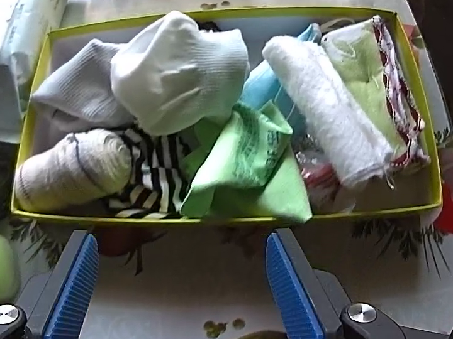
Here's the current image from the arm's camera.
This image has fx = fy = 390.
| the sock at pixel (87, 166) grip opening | 4.2cm |
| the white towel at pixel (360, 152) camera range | 19.0cm |
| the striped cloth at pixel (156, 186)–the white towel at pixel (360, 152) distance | 12.1cm |
